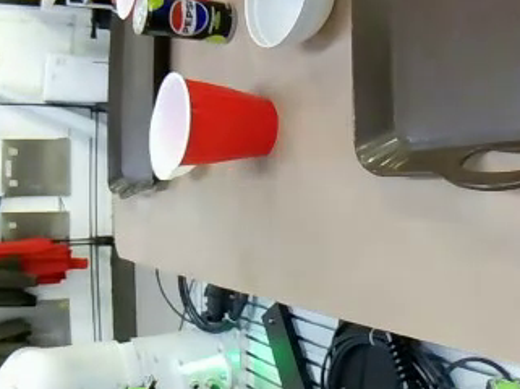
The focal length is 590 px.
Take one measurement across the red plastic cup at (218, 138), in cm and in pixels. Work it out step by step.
Physical size ≈ 13.5 cm
Opposite edges: (150, 121), (271, 152)
Size in the image = √((271 − 150)² + (152 − 121)²) = 125 px
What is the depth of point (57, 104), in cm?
363.3
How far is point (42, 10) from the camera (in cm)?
350.0
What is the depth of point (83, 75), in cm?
361.8
